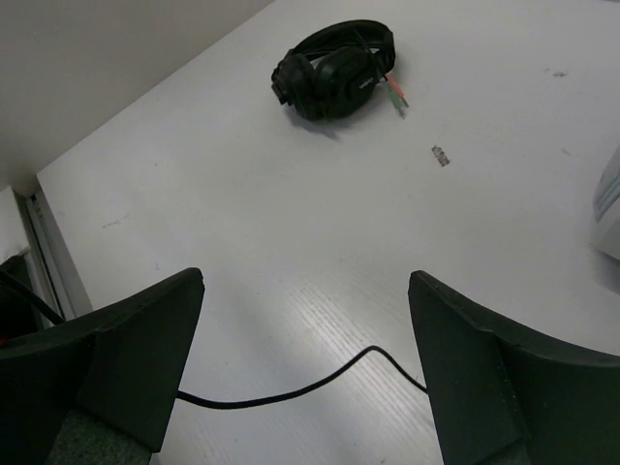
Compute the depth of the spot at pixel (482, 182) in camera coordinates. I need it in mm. around 365 mm
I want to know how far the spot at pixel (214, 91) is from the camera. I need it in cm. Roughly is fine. around 62 cm
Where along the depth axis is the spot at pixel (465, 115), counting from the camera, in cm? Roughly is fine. around 42 cm
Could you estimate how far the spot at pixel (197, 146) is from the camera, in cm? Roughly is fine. around 54 cm
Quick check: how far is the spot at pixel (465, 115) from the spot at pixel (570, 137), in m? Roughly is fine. around 0.11 m
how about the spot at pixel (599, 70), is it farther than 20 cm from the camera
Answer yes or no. yes
